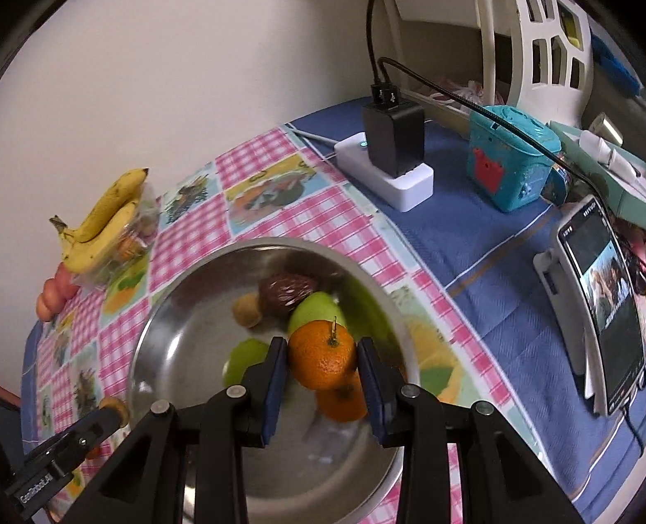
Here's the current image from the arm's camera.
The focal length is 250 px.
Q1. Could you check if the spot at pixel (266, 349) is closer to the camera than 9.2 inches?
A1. Yep.

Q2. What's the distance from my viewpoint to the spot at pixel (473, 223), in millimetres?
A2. About 199 millimetres.

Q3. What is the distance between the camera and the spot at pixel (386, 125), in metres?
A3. About 0.177 metres.

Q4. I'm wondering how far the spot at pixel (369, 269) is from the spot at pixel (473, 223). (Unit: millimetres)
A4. About 108 millimetres.

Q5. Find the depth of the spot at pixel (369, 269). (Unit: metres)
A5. About 0.200 metres.

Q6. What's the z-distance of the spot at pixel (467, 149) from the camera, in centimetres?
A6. About 26.9 centimetres.

